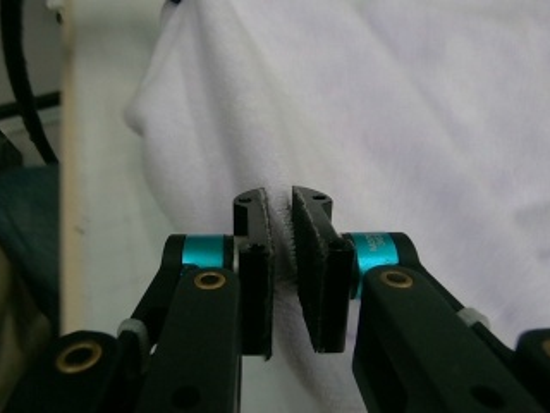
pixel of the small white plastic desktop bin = no small white plastic desktop bin in this image
